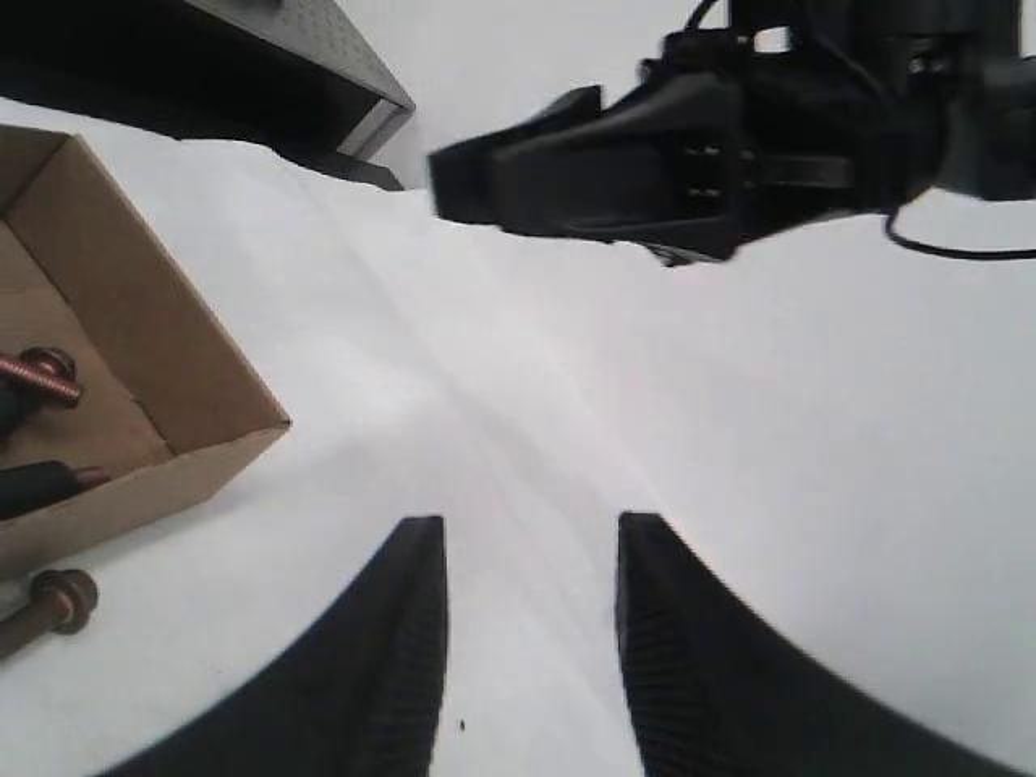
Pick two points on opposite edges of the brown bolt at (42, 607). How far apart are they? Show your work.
Physical span ≈ 1.6 cm
Edge pixels: (32, 580), (51, 630)
Span in pixels = √((51 − 32)² + (630 − 580)²) = 53 px
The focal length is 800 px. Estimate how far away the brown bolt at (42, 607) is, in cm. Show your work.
Depth = focal length × physical span ÷ span in pixels = 800 × 1.6 ÷ 53 = 24.2 cm
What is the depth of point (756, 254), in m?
0.734
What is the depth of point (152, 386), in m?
0.322
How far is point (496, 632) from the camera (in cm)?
42.1
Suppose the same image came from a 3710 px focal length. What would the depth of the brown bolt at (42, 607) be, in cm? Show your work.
Depth = focal length × physical span ÷ span in pixels = 3710 × 1.6 ÷ 53 = 112.0 cm
